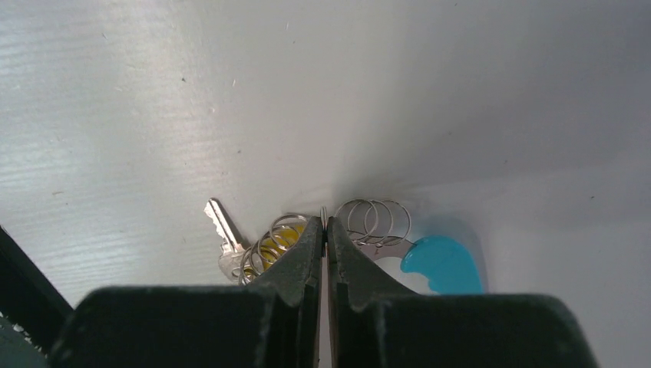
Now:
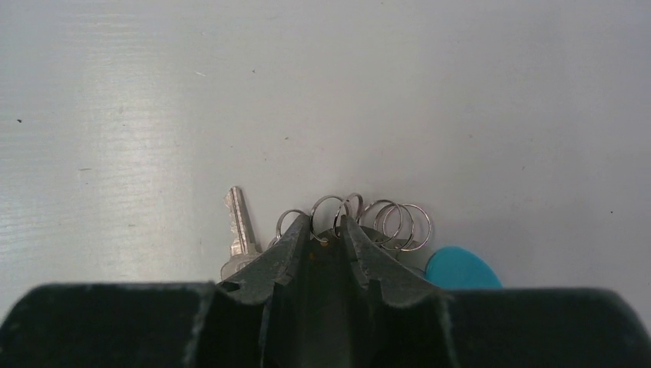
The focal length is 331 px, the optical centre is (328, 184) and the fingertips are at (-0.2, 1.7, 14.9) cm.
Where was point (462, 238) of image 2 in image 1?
[444, 226]
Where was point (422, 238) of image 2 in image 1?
[403, 229]
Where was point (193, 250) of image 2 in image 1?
[178, 249]
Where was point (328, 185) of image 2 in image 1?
[313, 188]
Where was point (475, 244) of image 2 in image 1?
[456, 231]
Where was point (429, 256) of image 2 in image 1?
[409, 246]
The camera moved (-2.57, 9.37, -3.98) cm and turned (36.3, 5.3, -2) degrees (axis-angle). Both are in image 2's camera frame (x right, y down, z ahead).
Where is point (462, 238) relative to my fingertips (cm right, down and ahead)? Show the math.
Same point in image 1: (444, 226)
Lens distortion: small
Without the rotation = (444, 226) rotated by (-36.3, -5.3, 2) degrees = (438, 497)
Parallax in y = 497 − 238 = 259 px
Pixels from centre = 497 − 184 = 313 px
Depth = (focal length × move down − pixels from centre × move ahead) / parallax = (331 × 9.37 − 313 × (-3.98)) / 259 = (3101.47 − (-1245.74)) / 259 = 4347.21 / 259 = 16.8 cm
Right of the camera = (x − centre x) × depth / focal length = (462 − 328) × 16.8 / 331 = 6.8 cm
Down from the camera = (y − centre y) × depth / focal length = (238 − 184) × 16.8 / 331 = 2.7 cm
From the fingertips = (right, down, depth) − fingertips = (6.8, 2.7, 16.8) − (-0.2, 1.7, 14.9) = (7.0, 1.0, 1.9) cm
Between the fingers? no
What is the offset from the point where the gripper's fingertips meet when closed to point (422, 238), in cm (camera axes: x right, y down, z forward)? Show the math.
Same point in image 1: (403, 229)
Lens distortion: small
Without the rotation = (403, 229) rotated by (-36.3, -5.3, 2) degrees = (385, 503)
Parallax in y = 503 − 238 = 265 px
Pixels from centre = 503 − 184 = 319 px
Depth = (focal length × move down − pixels from centre × move ahead) / parallax = (331 × 9.37 − 319 × (-3.98)) / 265 = (3101.47 − (-1269.62)) / 265 = 4371.09 / 265 = 16.5 cm
Right of the camera = (x − centre x) × depth / focal length = (422 − 328) × 16.5 / 331 = 4.7 cm
Down from the camera = (y − centre y) × depth / focal length = (238 − 184) × 16.5 / 331 = 2.7 cm
From the fingertips = (right, down, depth) − fingertips = (4.7, 2.7, 16.5) − (-0.2, 1.7, 14.9) = (4.9, 1.0, 1.6) cm
Between the fingers? maybe
